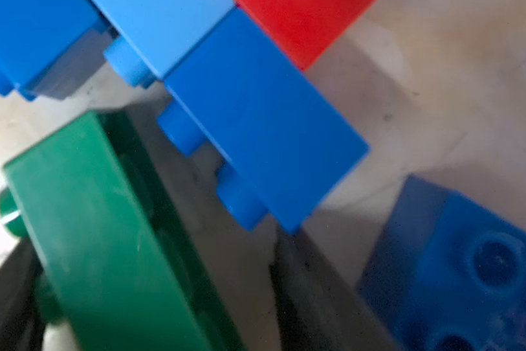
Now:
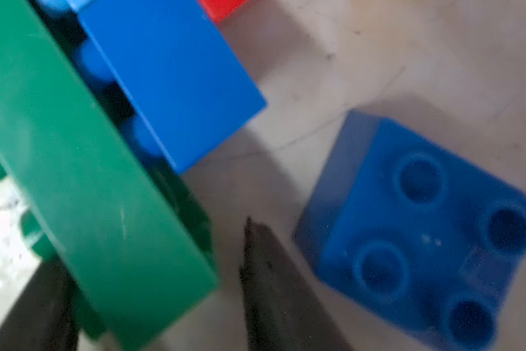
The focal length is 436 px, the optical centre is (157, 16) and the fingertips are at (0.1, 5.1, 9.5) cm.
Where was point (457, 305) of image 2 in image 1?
out of view
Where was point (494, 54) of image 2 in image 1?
out of view
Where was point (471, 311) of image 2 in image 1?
out of view
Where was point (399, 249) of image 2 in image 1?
[473, 336]
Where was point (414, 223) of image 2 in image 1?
[489, 307]
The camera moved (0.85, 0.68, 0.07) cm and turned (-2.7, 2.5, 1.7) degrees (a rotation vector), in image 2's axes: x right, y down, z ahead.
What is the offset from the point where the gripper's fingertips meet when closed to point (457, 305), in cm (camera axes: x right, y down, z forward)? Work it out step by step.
In image 1: out of view, so can't triangulate
Depth ≈ 7.8 cm
Right of the camera ≈ 5.4 cm
Down from the camera ≈ 4.9 cm
Offset = (right, down, depth) − fingertips = (5.4, 4.9, 7.8) − (0.1, 5.1, 9.5) = (5.3, -0.2, -1.7) cm
Between the fingers? no
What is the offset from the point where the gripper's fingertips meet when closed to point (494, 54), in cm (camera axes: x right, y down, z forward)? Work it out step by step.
In image 1: out of view, so can't triangulate
Depth ≈ 10.4 cm
Right of the camera = (x − centre x) × depth ÷ focal length = (494 − 157) × 10.4 ÷ 436 = 8.0 cm
Down from the camera = (y − centre y) × depth ÷ focal length = (54 − 16) × 10.4 ÷ 436 = 0.9 cm
Offset = (right, down, depth) − fingertips = (8.0, 0.9, 10.4) − (0.1, 5.1, 9.5) = (7.9, -4.2, 0.9) cm
Between the fingers? no
